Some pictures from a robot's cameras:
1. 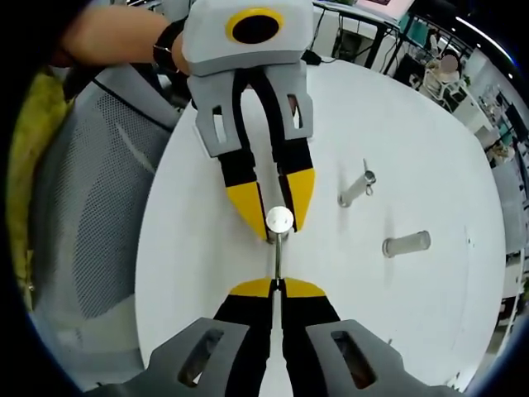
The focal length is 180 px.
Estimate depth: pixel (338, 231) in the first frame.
0.182m

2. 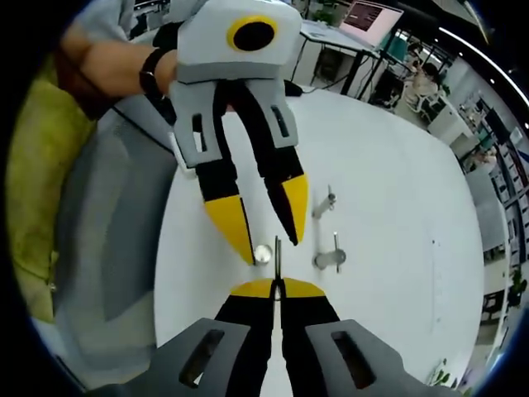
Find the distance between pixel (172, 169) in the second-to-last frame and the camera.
0.200m

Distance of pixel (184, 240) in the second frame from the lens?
0.232m

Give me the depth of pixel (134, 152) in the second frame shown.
0.201m

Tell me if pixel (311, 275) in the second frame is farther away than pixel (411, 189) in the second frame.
No

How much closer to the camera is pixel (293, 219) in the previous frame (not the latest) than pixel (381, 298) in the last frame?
0.100m

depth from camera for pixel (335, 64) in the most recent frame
1.704m

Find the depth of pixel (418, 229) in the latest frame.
0.297m

